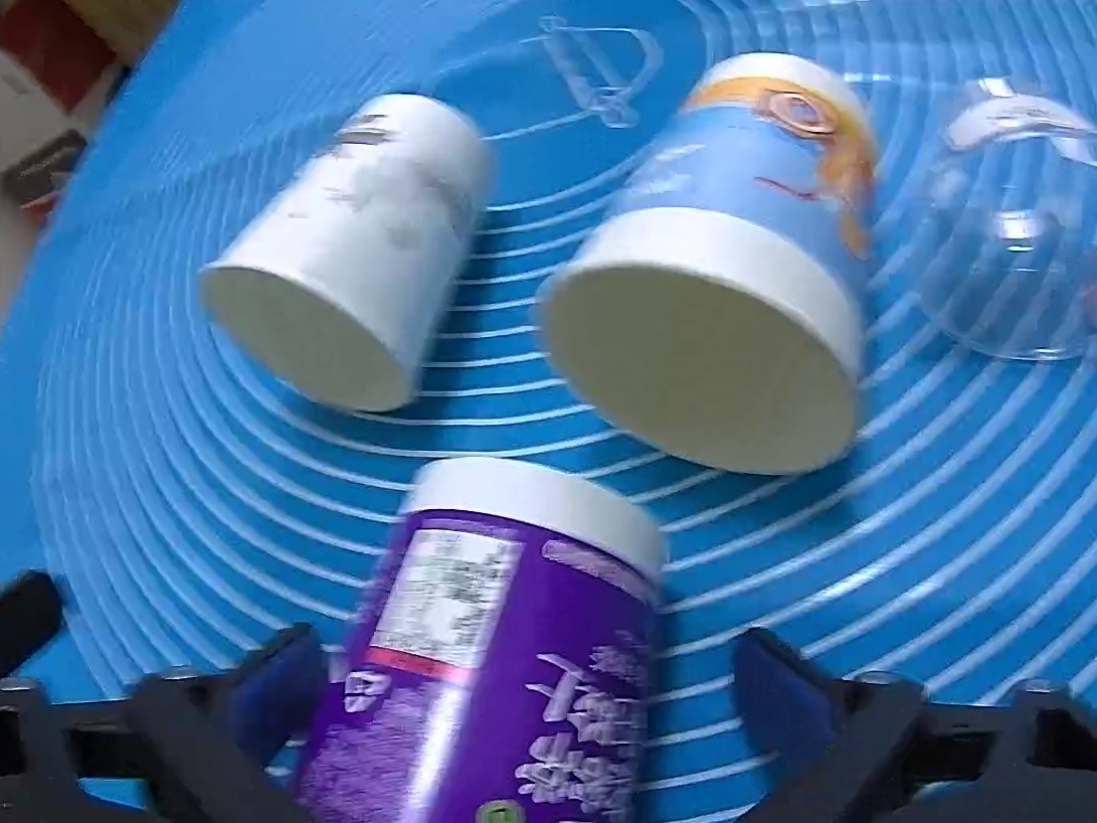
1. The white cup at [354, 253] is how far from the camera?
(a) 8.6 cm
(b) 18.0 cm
b
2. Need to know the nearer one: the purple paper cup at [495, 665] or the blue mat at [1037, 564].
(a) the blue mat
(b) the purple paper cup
b
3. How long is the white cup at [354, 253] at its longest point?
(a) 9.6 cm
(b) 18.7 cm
a
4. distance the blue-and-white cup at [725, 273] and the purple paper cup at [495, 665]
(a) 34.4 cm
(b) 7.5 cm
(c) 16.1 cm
b
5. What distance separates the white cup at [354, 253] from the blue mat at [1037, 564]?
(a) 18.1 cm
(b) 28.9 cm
a
